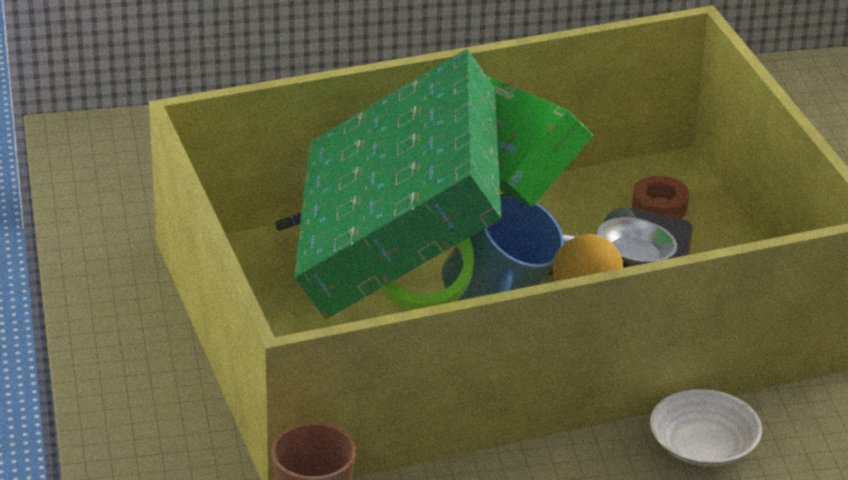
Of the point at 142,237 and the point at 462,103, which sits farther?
the point at 142,237

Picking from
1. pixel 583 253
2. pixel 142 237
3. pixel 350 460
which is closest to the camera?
pixel 350 460

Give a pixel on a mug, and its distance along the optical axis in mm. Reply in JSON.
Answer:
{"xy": [508, 251], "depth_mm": 2492}

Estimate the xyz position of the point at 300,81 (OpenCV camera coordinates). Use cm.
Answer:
(-12.2, -15.6, 252.9)

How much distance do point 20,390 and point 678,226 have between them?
142.0 cm

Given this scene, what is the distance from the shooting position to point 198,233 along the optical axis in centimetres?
238.1

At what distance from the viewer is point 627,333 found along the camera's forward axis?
2327 millimetres

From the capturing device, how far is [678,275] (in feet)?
7.567

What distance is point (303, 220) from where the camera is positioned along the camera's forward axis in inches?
93.61

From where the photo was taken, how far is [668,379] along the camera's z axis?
2.379 m

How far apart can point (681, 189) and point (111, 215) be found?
1.924 feet

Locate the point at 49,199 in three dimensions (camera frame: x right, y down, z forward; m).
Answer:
(-0.386, -0.042, 2.652)

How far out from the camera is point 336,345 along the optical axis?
2.218m

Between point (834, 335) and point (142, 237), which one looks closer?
point (834, 335)

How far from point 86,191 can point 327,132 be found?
0.292m

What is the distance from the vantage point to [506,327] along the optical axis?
227.3cm

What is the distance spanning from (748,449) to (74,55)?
87.8 centimetres

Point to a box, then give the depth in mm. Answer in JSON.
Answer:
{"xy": [399, 184], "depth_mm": 2311}

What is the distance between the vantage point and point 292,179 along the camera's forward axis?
102.11 inches
